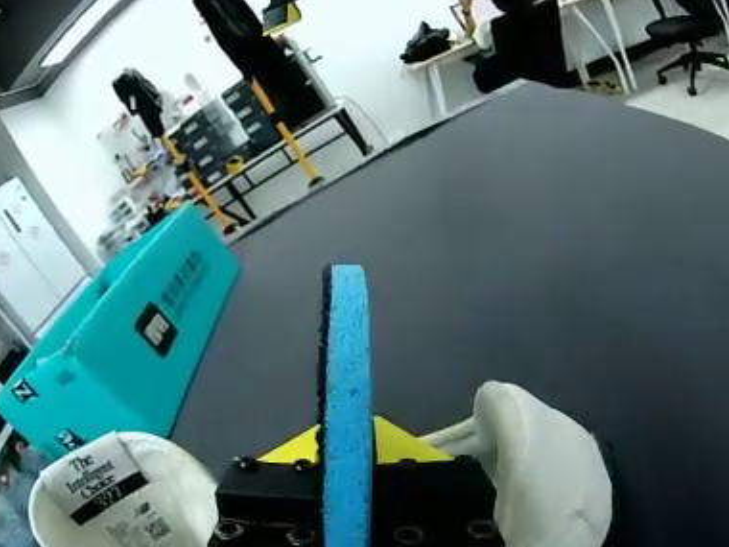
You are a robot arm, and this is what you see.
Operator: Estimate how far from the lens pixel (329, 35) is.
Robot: 2597 mm
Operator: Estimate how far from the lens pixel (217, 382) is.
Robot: 440 mm
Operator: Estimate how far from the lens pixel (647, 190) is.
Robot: 307 mm
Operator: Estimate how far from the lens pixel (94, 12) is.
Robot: 2055 mm
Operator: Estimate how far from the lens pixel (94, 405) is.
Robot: 354 mm
